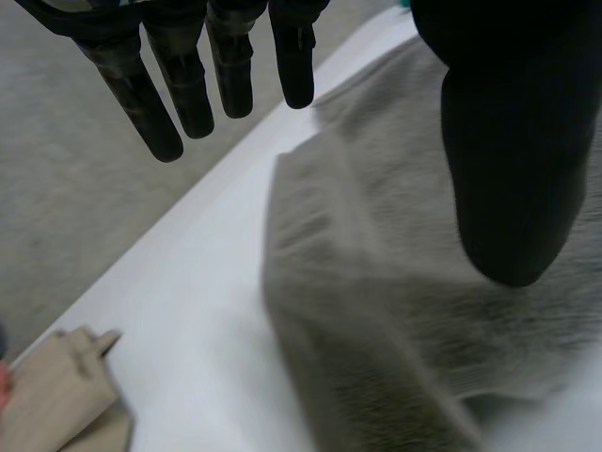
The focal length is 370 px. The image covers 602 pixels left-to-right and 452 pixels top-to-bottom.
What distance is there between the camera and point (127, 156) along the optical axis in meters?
0.602

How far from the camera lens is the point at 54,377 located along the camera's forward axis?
0.282 metres

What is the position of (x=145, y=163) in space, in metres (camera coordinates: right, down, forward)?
(-0.265, -0.111, 0.622)

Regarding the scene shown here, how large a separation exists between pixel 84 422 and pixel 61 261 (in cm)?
40.4

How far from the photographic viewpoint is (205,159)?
684 mm

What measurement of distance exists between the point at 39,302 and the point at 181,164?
1.012 feet

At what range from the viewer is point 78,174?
1.844 ft

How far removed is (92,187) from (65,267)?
5.12 inches

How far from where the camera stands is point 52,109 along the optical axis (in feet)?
1.751

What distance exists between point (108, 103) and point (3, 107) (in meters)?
0.133

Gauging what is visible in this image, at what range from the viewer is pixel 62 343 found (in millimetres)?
322

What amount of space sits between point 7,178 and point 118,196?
0.143 metres

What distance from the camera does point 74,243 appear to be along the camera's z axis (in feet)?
1.867

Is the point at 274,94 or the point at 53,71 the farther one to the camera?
the point at 274,94

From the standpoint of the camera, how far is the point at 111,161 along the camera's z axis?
588 mm

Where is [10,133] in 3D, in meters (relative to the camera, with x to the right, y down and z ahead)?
(-0.403, -0.133, 0.507)

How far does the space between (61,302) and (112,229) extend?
13.3 cm

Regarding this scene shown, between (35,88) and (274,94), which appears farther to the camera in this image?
(274,94)

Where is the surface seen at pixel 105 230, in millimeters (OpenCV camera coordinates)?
(-318, 2, 595)

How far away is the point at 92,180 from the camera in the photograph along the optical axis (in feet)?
1.887
